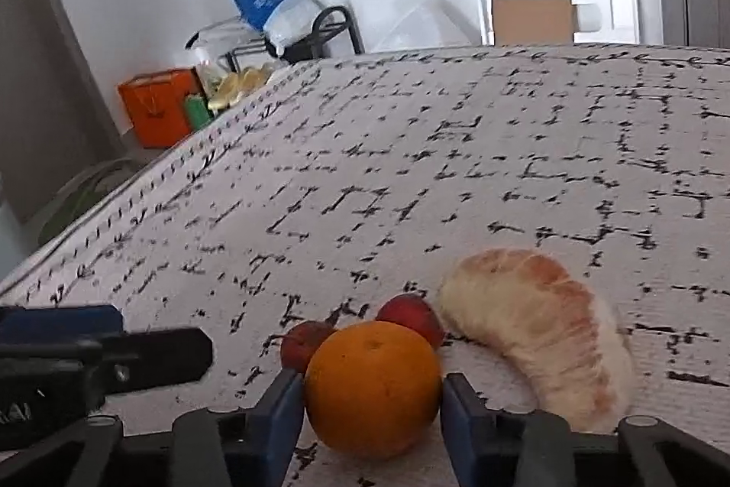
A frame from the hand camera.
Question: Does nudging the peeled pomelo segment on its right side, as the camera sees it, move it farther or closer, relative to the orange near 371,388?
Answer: Closer.

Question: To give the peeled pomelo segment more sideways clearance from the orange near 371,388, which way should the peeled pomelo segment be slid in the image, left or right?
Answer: Right.

